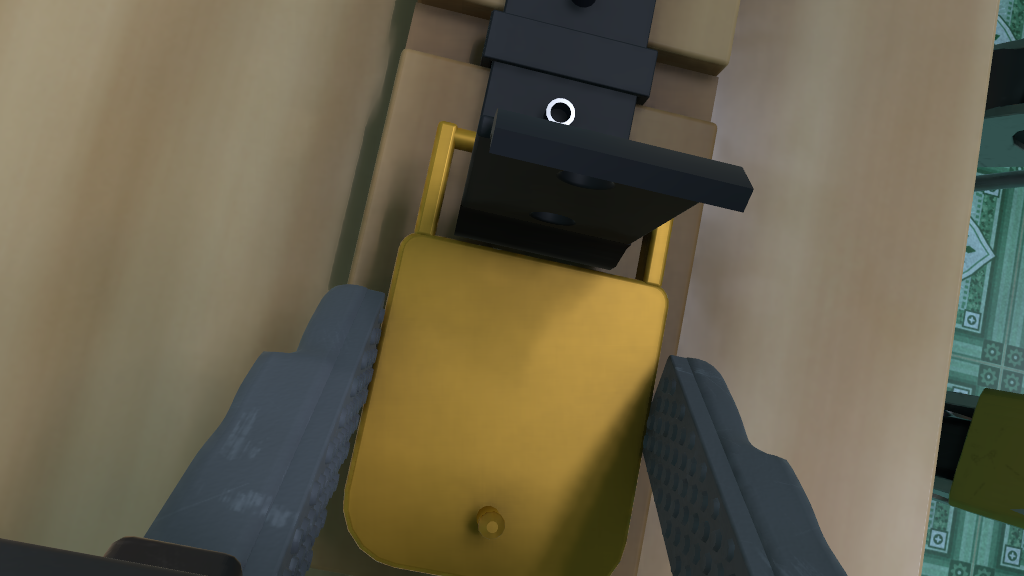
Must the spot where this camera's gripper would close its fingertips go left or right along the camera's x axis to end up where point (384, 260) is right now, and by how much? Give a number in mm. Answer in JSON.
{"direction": "left", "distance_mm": 31}

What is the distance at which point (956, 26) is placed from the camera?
0.785 feet

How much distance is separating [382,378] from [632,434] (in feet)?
0.160

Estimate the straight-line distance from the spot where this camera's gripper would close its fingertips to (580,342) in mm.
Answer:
13

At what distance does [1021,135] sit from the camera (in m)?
0.518

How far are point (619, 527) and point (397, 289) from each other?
0.201 feet

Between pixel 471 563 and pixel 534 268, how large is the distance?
5.6 cm

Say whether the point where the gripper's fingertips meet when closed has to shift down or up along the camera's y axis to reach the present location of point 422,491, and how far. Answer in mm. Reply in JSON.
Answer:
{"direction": "down", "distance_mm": 22}

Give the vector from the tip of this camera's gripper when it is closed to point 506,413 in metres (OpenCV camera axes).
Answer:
(-0.002, 0.008, -0.003)

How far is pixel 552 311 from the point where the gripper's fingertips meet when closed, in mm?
13

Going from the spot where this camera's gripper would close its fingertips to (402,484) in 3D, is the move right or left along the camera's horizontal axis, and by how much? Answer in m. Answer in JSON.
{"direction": "left", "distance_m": 0.021}

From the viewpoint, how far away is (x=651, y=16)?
0.635 ft

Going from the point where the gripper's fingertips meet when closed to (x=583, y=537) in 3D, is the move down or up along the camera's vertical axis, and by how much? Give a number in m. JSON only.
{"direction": "down", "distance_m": 0.031}

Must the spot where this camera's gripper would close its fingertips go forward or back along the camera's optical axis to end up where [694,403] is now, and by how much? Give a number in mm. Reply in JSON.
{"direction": "back", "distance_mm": 18}

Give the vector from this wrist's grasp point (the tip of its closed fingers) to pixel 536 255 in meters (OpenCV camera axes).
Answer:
(0.005, -0.023, 0.036)

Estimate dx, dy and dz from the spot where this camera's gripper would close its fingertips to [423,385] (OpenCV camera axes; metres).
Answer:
(-0.018, 0.003, -0.004)

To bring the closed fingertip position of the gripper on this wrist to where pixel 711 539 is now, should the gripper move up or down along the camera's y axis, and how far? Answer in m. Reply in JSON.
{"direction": "down", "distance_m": 0.020}

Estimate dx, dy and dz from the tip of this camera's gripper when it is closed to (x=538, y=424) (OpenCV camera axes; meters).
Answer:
(0.004, 0.011, -0.002)

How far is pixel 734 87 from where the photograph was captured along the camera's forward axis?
22.9cm

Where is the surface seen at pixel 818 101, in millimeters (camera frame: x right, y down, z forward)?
(90, -55, 232)
